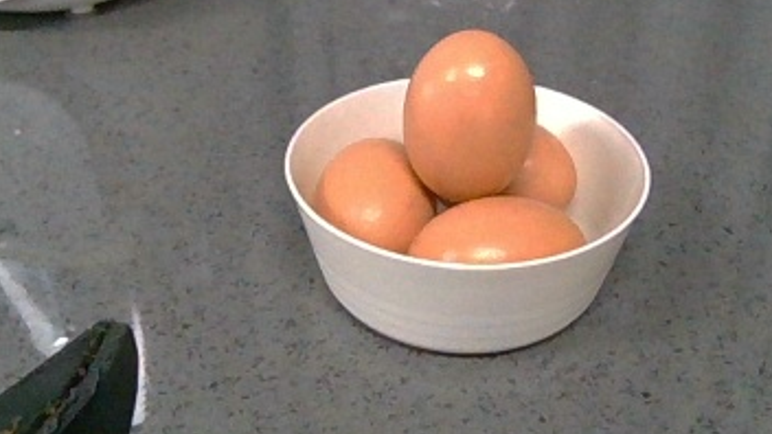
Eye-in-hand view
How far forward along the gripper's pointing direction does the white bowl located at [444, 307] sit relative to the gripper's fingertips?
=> approx. 4.9 inches
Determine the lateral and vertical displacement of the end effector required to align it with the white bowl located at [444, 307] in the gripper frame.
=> 0.1 inches to the right and 3.8 inches down
